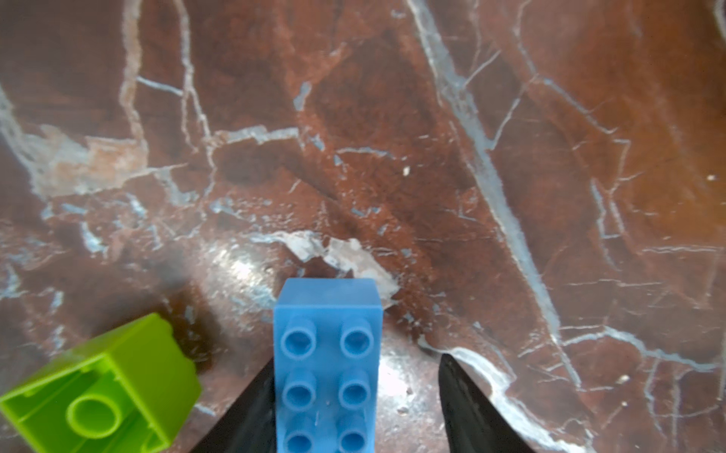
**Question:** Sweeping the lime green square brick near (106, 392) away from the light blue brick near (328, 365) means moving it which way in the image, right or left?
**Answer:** Left.

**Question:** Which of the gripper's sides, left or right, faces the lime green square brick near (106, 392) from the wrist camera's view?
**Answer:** Left.

